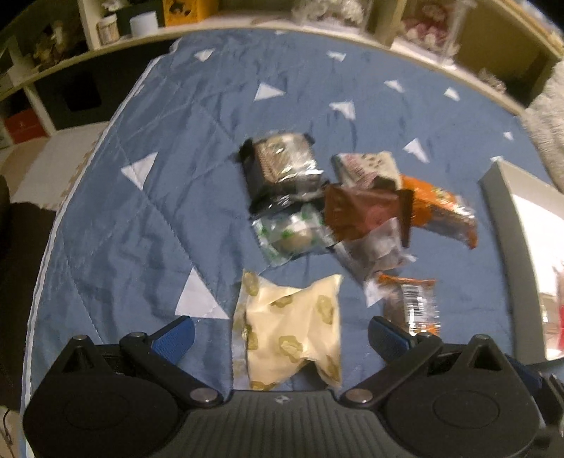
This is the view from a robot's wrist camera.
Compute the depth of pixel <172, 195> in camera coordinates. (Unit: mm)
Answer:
The camera is 212 millimetres from pixel <172, 195>.
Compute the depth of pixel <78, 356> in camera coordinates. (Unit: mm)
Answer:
The camera is 70 millimetres from pixel <78, 356>.
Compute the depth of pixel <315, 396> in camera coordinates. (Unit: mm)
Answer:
The camera is 61 millimetres from pixel <315, 396>.
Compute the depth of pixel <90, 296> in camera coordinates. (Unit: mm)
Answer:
The camera is 169 millimetres from pixel <90, 296>.
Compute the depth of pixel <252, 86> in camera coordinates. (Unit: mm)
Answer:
The camera is 288 millimetres from pixel <252, 86>.
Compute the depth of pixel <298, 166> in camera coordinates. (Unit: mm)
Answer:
The camera is 213 millimetres from pixel <298, 166>.
